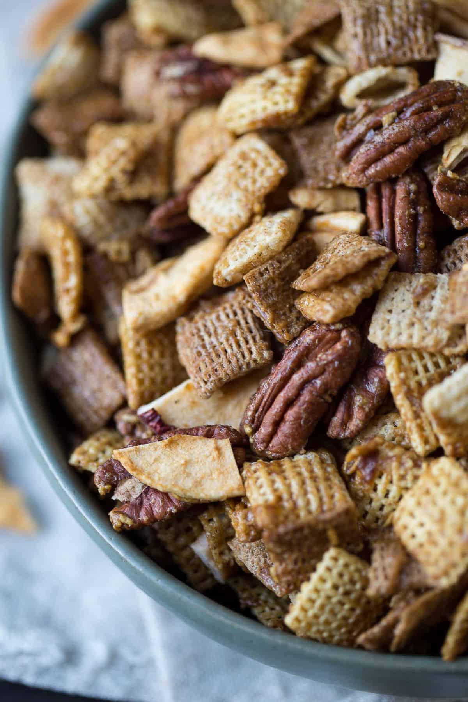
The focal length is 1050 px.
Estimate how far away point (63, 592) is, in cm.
25.6
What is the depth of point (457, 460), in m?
0.192
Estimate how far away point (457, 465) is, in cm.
18.9
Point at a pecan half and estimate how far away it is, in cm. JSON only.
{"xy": [300, 389], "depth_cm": 20.3}
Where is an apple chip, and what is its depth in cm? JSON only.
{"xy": [186, 467], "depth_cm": 20.4}
